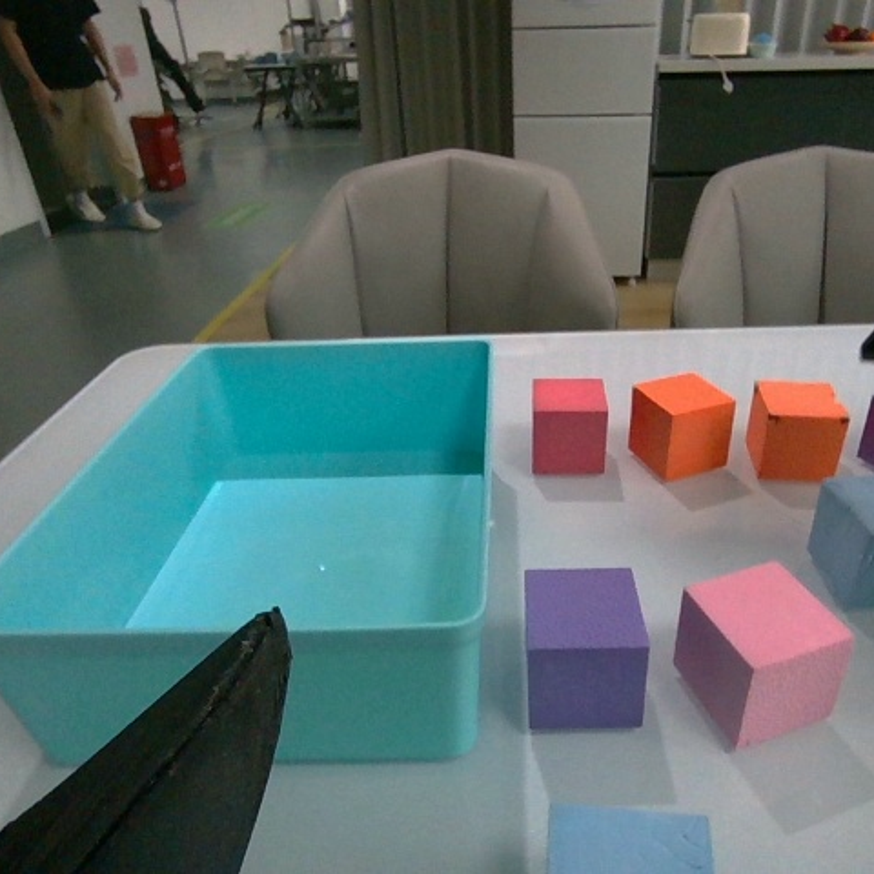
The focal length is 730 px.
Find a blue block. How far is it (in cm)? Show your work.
Location: (590, 838)
Opposite edges: (548, 839), (709, 839)
Apparent size = 709 - 548 = 161 px
True size ≈ 5.9 cm
Distance = focal length × true size / apparent size = 730 × 5.9 / 161 = 26.8 cm
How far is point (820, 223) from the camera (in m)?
1.038
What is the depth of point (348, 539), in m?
0.529
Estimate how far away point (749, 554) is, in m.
0.506
